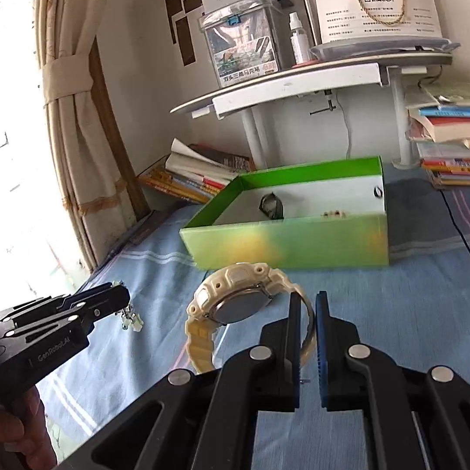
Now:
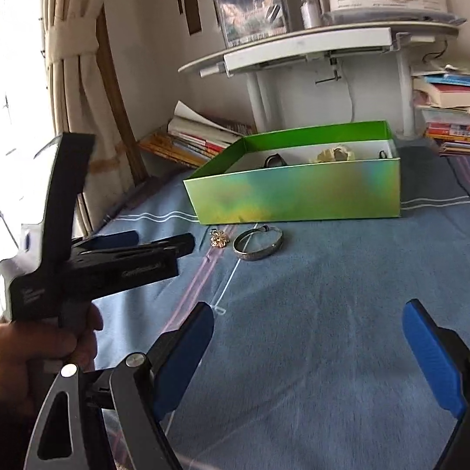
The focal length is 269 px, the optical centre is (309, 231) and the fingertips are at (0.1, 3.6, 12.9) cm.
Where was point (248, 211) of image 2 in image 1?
[243, 258]
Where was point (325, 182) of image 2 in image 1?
[315, 235]
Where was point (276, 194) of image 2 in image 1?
[269, 245]
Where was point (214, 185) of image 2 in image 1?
[208, 236]
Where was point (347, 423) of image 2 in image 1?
out of view
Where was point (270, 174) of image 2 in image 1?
[262, 227]
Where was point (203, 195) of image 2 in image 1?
[198, 243]
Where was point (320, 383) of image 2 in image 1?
[302, 435]
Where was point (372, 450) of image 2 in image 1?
out of view
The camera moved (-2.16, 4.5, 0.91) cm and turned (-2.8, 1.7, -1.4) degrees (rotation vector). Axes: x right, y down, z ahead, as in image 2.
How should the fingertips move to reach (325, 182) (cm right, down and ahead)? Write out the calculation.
Same point in image 1: (315, 235)
Lens distortion: small
Corrected for the turn = (315, 235) rotated by (2.8, -1.7, 1.4) degrees = (307, 222)
Shift in y = 222 - 182 = 40 px
Pixels from centre = 222 - 231 = -9 px
Depth = (focal length * move down - pixels from centre * move ahead) / shift = (269 * 4.5 - (-9) * 0.91) / 40 = (1210.5 - (-8.19)) / 40 = 1218.69 / 40 = 30.5 cm
Right of the camera = (x - centre x) * depth / focal length = (325 - 309) * 30.5 / 269 = 1.8 cm
Down from the camera = (y - centre y) * depth / focal length = (182 - 231) * 30.5 / 269 = -5.6 cm
Offset = (right, down, depth) - fingertips = (1.8, -5.6, 30.5) - (0.1, 3.6, 12.9) = (1.7, -9.2, 17.6) cm
Would closing now pinch that exact spot? no
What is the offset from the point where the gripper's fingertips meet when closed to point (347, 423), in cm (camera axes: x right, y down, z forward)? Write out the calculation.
Same point in image 1: out of view, so can't triangulate
Estimated depth ~ 13.4 cm
Right of the camera ~ 2.3 cm
Down from the camera ~ 11.8 cm
Offset = (right, down, depth) - fingertips = (2.3, 11.8, 13.4) - (0.1, 3.6, 12.9) = (2.2, 8.2, 0.5) cm
Would closing now pinch that exact spot? no
